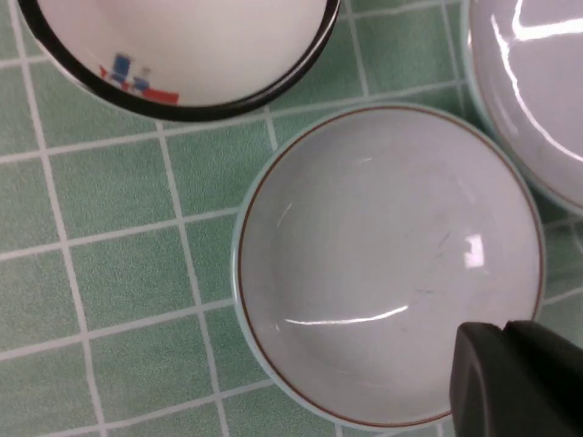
<question>Depth to point x=291, y=248, please. Use mm.</question>
<answer>248mm.</answer>
<question>470mm: is point x=562, y=98 farther than that from the camera?</question>
<answer>Nope.</answer>
<question>Determine whether point x=526, y=401 or point x=359, y=328 is closer to the camera.</question>
<answer>Point x=526, y=401.</answer>
<question>What distance separates point x=242, y=157 from the camera? Use mm.</question>
<answer>243mm.</answer>
<question>Is point x=115, y=85 nearer to the point the photo was taken from than point x=290, y=366?</question>
<answer>Yep.</answer>
